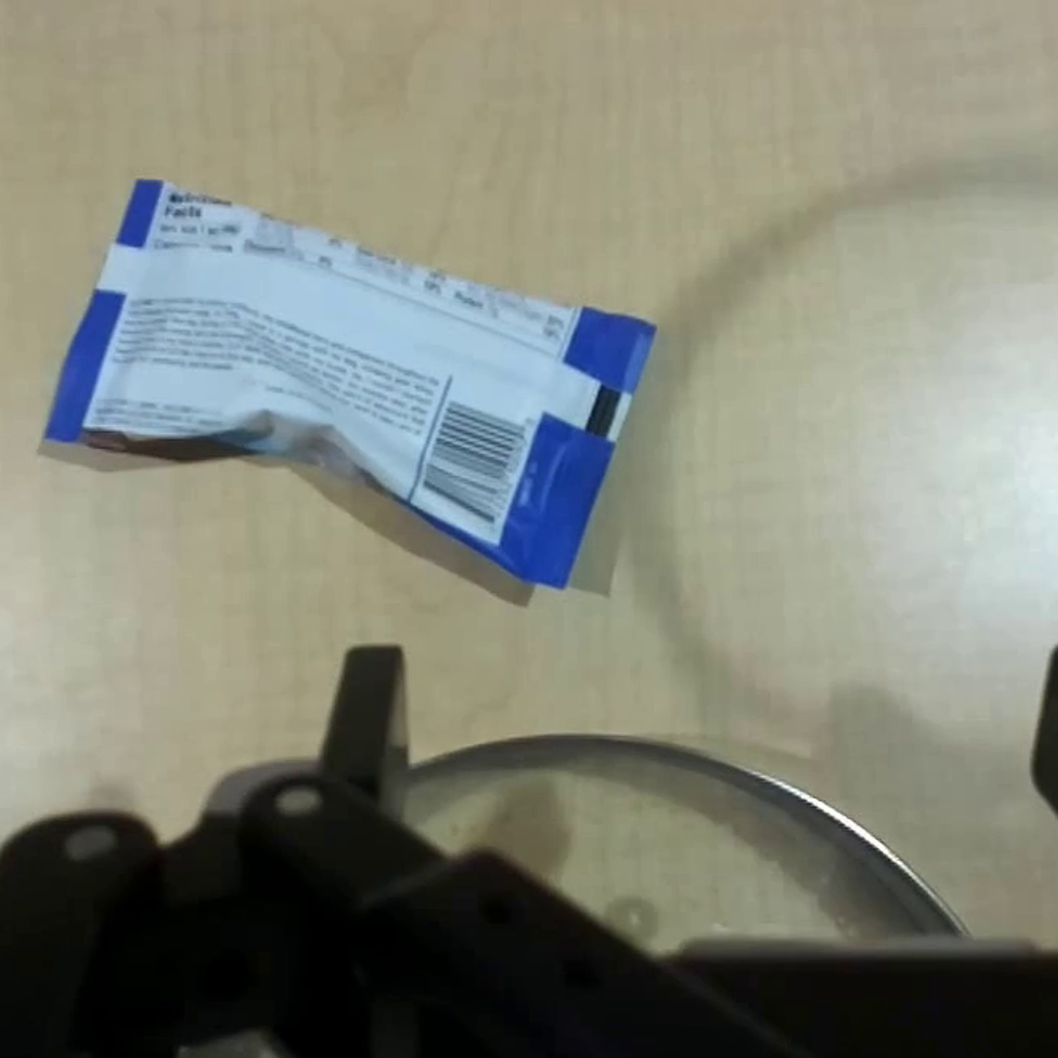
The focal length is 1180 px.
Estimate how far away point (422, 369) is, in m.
0.283
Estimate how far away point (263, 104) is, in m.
0.310
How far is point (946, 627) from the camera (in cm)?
29.0
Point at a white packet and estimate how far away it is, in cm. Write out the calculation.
Pixel: (311, 353)
Edges: (88, 303), (610, 459)
Apparent size = sqrt((610 - 88)^2 + (459 - 303)^2) = 545 px
Actual size ≈ 13.8 cm
Distance = focal length * actual size / apparent size = 1180 * 13.8 / 545 = 29.9 cm
